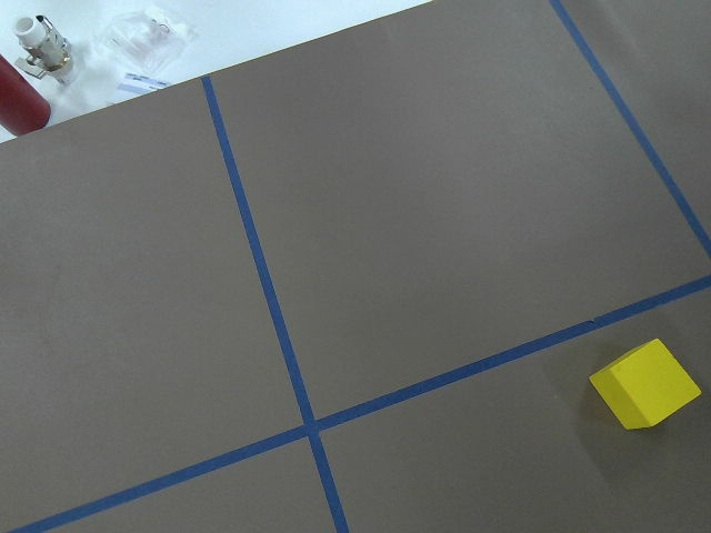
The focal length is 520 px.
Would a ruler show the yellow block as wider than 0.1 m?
no
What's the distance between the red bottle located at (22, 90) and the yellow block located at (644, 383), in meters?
0.720 m
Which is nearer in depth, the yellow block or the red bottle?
the yellow block
